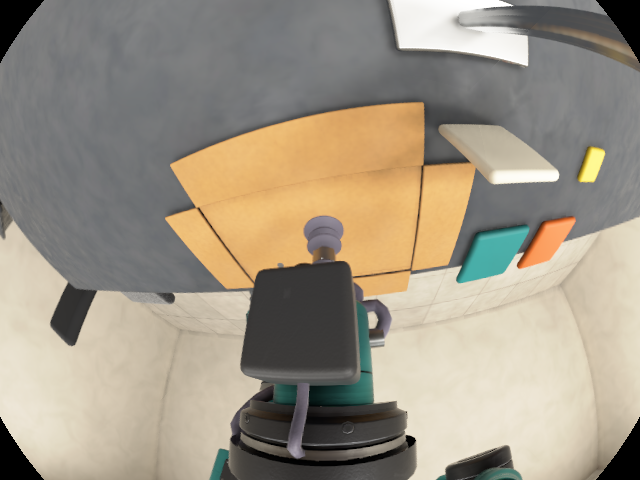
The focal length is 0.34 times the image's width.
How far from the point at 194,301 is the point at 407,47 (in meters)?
2.68

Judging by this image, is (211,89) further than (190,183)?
No

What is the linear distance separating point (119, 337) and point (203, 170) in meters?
3.48

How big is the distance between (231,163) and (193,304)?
2659 mm

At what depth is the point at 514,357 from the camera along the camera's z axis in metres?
1.73

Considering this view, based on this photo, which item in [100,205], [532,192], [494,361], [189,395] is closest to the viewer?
[532,192]

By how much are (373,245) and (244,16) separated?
0.732 feet

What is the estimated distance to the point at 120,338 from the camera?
1.93 metres

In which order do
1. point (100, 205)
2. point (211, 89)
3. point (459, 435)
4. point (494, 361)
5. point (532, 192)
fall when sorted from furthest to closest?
point (494, 361)
point (459, 435)
point (100, 205)
point (532, 192)
point (211, 89)

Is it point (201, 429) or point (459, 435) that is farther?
point (201, 429)

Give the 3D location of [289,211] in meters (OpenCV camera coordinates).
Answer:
(-0.027, -0.025, 0.190)

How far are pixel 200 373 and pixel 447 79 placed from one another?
376.0 centimetres

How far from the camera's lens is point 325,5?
75mm

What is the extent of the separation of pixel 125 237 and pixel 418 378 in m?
2.81

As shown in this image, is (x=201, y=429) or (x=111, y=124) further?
(x=201, y=429)

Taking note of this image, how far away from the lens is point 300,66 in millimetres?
106

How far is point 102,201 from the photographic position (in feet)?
0.58

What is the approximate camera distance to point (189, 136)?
5.43 inches

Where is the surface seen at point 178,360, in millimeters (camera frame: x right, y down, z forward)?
(-2348, 1999, 2745)

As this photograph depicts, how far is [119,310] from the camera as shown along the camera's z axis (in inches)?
80.50

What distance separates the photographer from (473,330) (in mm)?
2196

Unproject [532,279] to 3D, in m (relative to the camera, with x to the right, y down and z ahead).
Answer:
(2.651, 0.493, 1.805)

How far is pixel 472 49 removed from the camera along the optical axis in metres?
0.08
